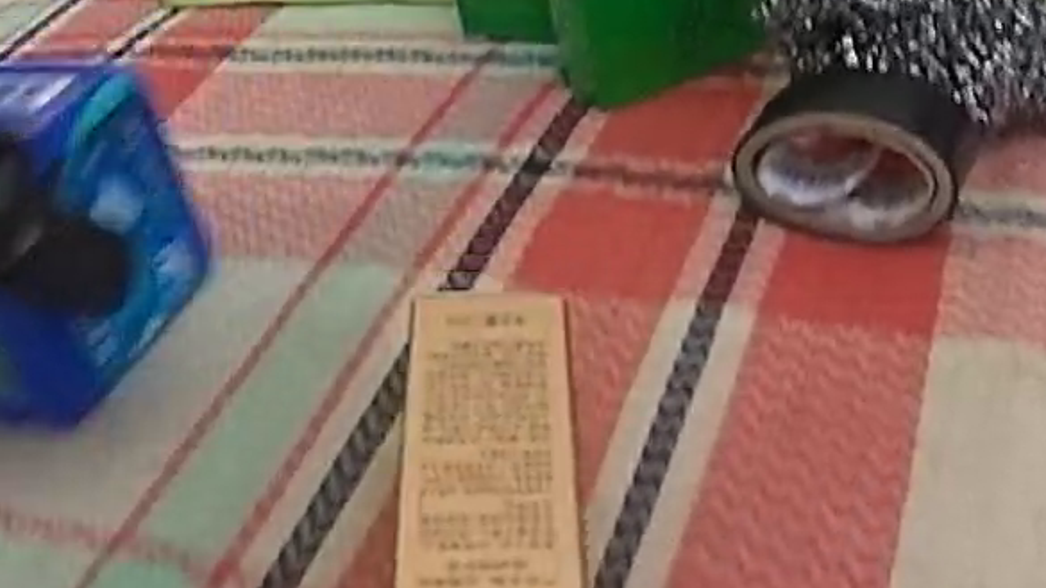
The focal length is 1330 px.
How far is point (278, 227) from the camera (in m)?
0.297
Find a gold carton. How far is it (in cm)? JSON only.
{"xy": [494, 540], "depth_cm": 14.4}
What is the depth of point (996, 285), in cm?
23.8
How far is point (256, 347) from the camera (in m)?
0.262
